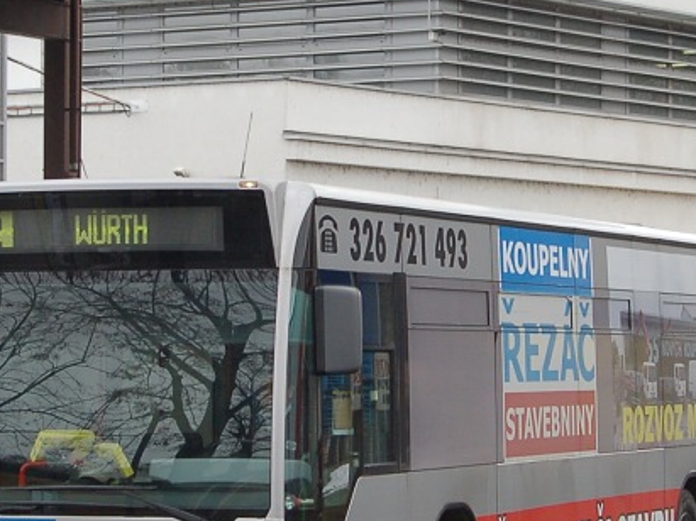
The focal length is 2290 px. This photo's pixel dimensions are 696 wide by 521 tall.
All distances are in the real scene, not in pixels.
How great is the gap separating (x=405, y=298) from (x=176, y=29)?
29083mm

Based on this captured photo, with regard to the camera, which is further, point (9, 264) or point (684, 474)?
point (684, 474)

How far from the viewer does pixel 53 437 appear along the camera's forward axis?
38.5 feet

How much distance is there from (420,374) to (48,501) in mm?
2432

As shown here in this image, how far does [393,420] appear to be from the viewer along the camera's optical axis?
1260 centimetres

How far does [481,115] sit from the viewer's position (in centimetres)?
4044

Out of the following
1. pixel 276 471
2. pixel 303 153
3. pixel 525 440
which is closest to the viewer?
pixel 276 471

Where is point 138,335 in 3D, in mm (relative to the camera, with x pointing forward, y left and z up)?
(11733, 1076, -386)

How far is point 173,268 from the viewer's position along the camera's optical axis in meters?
11.8

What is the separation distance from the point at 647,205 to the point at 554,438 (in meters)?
30.1

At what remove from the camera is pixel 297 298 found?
1172 cm

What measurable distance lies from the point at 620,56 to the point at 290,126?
10564 millimetres

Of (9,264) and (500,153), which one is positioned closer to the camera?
(9,264)

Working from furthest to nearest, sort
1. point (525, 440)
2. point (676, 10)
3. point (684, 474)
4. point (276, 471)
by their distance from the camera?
1. point (676, 10)
2. point (684, 474)
3. point (525, 440)
4. point (276, 471)

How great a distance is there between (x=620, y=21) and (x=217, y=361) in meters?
34.5

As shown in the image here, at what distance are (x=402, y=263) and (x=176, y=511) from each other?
87.5 inches

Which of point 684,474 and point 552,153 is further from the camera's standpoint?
point 552,153

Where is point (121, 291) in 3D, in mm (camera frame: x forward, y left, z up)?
(11835, 1173, -162)

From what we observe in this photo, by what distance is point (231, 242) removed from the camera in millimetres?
11765

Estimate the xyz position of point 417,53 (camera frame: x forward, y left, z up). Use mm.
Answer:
(40739, -1230, 3677)

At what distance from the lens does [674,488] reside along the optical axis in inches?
662

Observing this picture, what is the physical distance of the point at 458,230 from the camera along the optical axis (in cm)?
1361

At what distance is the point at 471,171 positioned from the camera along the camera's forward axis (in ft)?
131
